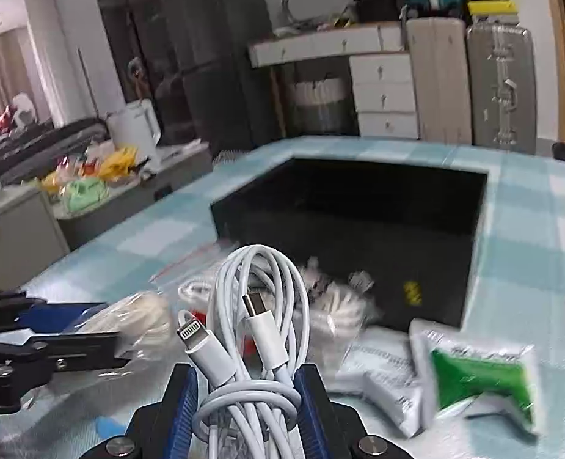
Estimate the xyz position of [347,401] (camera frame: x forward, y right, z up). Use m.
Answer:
(0.177, 0.035, -0.087)

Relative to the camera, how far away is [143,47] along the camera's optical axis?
8.729 ft

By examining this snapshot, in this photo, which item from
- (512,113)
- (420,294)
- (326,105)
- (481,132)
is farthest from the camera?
(326,105)

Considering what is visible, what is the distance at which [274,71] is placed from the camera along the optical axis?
2289 mm

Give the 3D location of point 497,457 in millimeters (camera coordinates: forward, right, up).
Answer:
(130, 104, -99)

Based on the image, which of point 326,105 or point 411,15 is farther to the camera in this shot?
point 326,105

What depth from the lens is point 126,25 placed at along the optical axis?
8.495 ft

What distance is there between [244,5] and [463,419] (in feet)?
8.643

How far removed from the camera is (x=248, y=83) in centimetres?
232.4

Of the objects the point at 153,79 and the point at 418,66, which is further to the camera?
the point at 153,79

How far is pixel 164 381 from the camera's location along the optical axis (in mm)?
207

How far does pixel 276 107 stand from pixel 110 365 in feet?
8.010

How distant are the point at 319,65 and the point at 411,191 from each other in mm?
2285

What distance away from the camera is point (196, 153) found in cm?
124.0

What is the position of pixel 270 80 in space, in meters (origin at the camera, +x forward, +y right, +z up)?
(2.394, -0.063, 1.004)

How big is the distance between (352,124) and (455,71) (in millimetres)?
753

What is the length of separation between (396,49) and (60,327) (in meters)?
2.007

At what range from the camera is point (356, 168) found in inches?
12.15

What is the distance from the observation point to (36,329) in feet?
0.588

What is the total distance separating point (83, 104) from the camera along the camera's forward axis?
328.0 centimetres

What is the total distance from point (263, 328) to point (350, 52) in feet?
6.753

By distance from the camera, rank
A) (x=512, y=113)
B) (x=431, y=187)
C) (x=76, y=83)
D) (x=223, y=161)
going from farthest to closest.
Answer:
(x=76, y=83) > (x=223, y=161) > (x=512, y=113) > (x=431, y=187)

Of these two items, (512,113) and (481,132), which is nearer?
(512,113)
